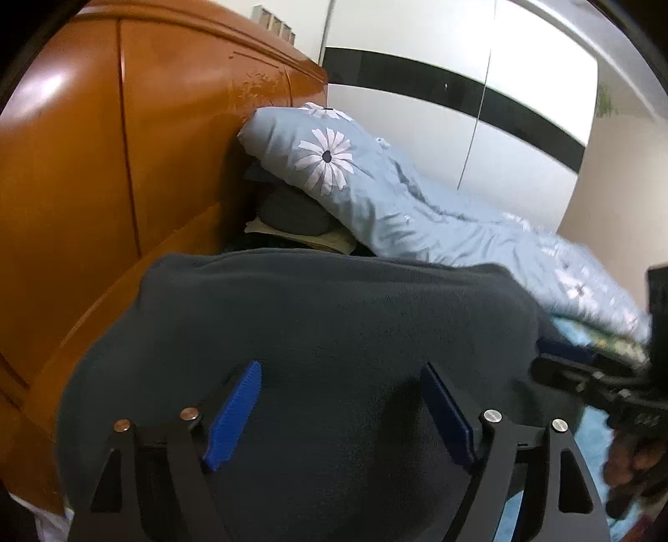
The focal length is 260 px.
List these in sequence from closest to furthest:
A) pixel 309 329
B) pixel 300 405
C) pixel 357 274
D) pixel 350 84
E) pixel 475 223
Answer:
pixel 300 405 → pixel 309 329 → pixel 357 274 → pixel 475 223 → pixel 350 84

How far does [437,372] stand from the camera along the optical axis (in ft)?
0.31

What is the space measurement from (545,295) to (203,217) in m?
0.97

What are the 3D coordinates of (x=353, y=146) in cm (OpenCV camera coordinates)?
(3.9, -37.3, 57.6)

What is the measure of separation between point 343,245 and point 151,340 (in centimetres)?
52.3

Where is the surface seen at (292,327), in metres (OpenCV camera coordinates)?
(-0.024, 0.018, 0.128)

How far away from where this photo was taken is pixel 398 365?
120 millimetres

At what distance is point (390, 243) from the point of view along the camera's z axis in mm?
564

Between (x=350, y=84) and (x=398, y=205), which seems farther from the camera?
(x=350, y=84)

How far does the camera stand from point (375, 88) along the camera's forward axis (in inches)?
50.41

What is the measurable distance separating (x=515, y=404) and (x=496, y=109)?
1951mm

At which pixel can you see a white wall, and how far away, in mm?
(439, 133), 1383 mm

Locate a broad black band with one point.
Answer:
[417, 77]

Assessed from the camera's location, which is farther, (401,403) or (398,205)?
(398,205)

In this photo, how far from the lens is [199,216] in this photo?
0.42 metres

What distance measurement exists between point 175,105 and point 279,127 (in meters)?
0.23

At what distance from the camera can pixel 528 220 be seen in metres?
1.58

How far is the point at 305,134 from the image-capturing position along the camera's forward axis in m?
0.46

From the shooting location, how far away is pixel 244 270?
5.94 inches
